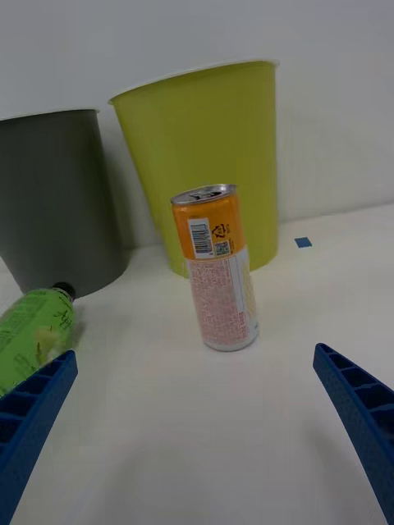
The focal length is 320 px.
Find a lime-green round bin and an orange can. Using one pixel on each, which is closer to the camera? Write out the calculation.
Lime-green round bin: pixel (178, 134), depth ~ 32.9 cm
Orange can: pixel (209, 228), depth ~ 22.7 cm
Comparison: 22.7 < 32.9
Closer: orange can
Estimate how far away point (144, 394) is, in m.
0.252
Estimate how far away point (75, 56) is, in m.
0.457
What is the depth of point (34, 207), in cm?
37.5
